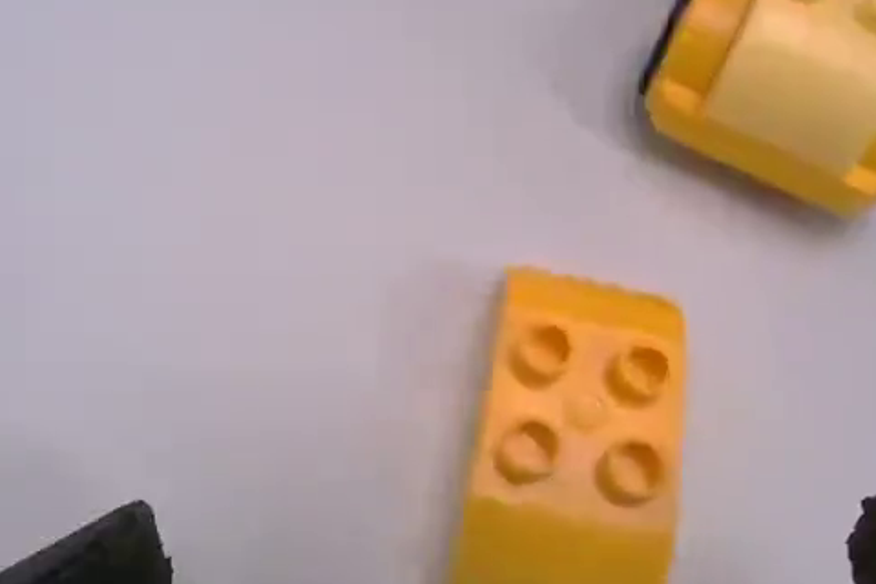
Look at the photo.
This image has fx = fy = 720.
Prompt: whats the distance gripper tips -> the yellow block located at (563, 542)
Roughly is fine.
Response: I'd put it at 15 mm.

